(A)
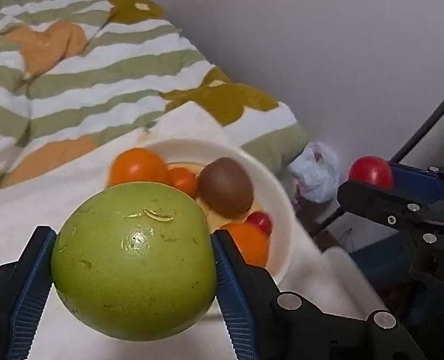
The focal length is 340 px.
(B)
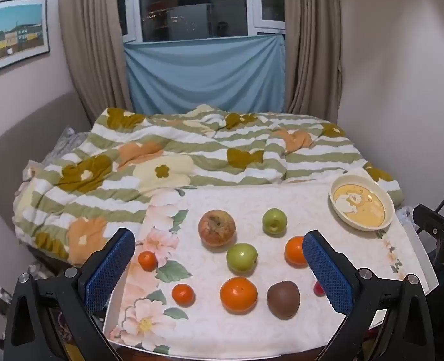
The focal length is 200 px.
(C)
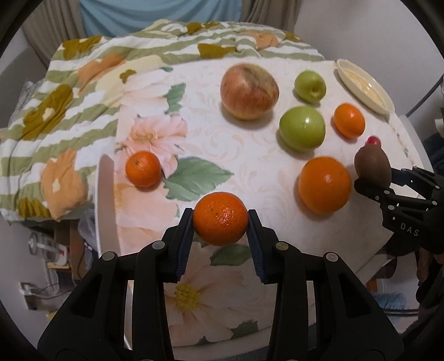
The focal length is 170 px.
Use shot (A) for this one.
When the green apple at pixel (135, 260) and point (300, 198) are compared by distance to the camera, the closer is the green apple at pixel (135, 260).
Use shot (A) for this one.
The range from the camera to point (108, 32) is 84.5 centimeters.
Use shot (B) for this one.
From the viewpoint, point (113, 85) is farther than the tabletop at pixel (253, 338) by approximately 100.4 centimeters.
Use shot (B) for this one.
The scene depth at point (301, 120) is 128.8 centimeters.
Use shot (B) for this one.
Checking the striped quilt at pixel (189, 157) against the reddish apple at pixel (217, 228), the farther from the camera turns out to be the striped quilt.
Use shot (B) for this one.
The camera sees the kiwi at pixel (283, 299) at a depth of 25.5 centimeters.
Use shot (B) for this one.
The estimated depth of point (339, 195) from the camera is 46.2 centimeters.
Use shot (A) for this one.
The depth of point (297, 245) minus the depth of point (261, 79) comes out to -62.0 centimeters.
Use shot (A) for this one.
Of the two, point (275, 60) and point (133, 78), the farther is point (275, 60).
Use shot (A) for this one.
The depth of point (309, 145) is 91.4 centimeters.
